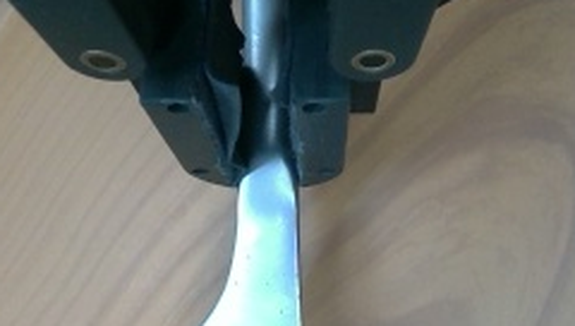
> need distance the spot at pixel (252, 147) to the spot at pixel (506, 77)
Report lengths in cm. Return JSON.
{"value_cm": 5.6}
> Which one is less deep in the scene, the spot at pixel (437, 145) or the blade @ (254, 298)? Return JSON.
{"value": "blade @ (254, 298)"}
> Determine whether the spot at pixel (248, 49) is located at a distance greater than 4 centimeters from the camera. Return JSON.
{"value": true}
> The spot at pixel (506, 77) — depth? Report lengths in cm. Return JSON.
{"value_cm": 10.8}
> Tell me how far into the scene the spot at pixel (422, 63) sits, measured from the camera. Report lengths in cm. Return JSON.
{"value_cm": 11.3}
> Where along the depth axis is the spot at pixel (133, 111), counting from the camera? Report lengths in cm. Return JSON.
{"value_cm": 13.4}
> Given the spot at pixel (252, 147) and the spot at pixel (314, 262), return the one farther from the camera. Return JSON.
{"value": "spot at pixel (314, 262)"}
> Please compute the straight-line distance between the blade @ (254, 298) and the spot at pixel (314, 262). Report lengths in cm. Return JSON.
{"value_cm": 3.3}
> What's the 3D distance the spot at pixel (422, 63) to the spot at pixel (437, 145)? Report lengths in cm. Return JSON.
{"value_cm": 1.8}
